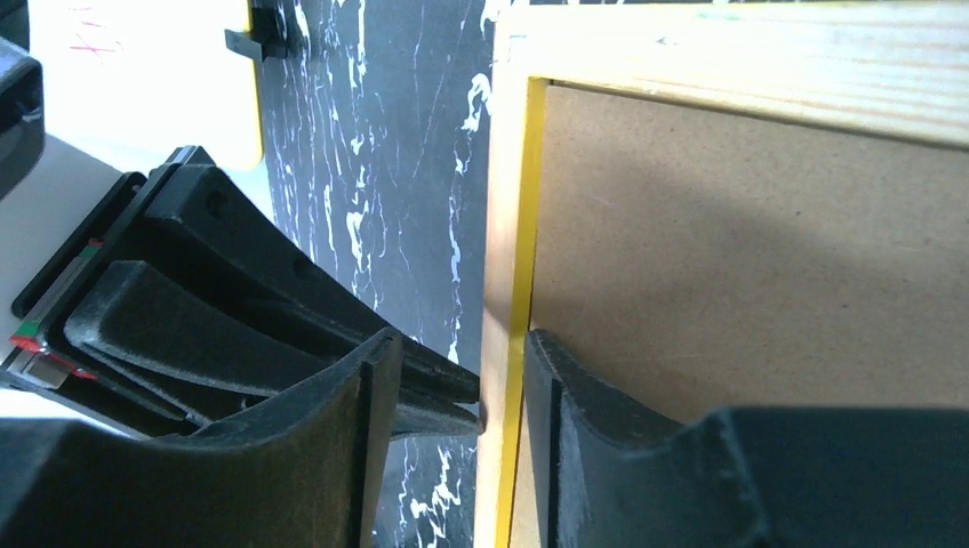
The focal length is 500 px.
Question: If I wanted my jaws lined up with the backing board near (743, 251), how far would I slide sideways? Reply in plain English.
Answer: Around 56 millimeters to the right.

